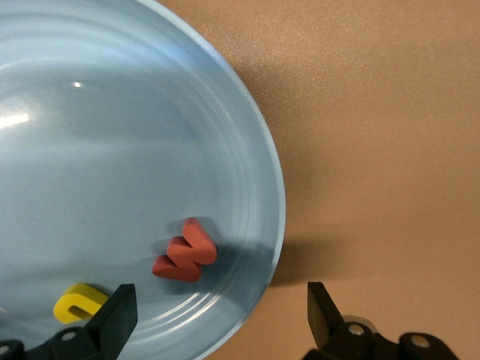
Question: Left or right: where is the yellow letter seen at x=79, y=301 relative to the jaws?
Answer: Left, as far as I can tell.

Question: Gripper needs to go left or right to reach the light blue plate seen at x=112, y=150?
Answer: Pretty sure it's left.

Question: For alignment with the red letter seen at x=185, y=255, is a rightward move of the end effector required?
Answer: no

